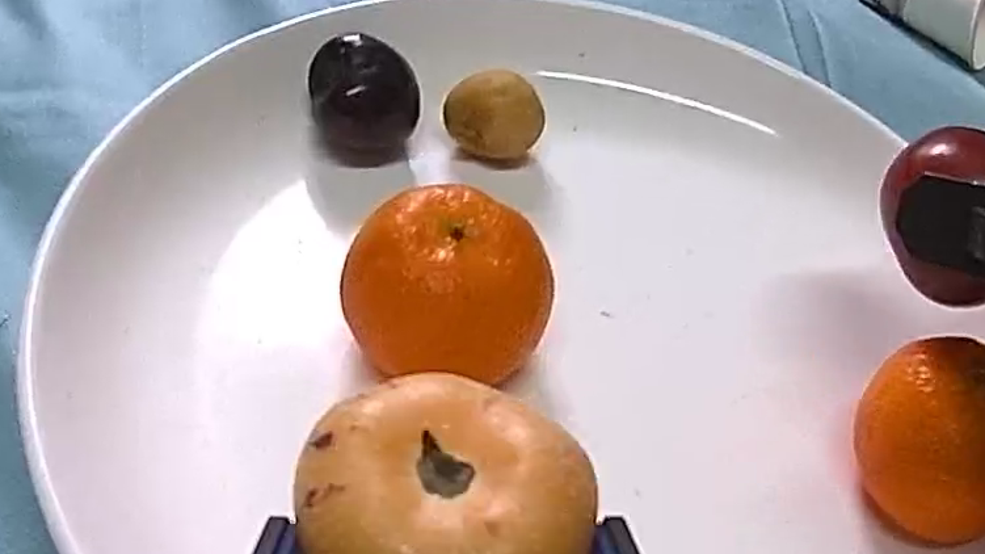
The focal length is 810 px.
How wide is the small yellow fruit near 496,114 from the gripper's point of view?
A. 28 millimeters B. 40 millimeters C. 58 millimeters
A.
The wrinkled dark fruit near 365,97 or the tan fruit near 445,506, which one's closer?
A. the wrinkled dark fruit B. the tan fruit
B.
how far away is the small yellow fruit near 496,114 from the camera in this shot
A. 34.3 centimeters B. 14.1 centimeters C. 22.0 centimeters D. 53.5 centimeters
C.
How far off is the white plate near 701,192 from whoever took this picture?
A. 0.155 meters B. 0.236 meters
B.
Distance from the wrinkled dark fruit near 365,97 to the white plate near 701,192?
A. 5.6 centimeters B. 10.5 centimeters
B.
